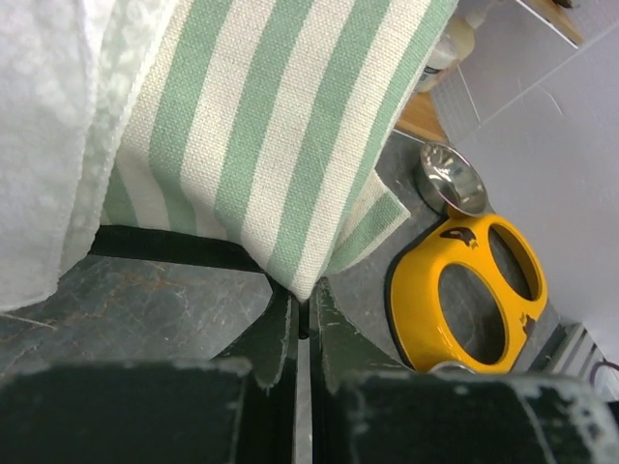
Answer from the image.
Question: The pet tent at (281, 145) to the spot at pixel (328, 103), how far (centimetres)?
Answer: 1.8 cm

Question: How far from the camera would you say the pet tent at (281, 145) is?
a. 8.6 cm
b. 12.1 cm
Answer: b.

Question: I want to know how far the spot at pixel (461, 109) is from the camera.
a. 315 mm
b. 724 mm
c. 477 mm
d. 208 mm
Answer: b.

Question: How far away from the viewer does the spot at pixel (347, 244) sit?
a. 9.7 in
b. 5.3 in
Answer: b.

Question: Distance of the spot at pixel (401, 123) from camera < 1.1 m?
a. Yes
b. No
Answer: a.

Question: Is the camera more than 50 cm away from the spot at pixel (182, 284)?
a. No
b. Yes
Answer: a.

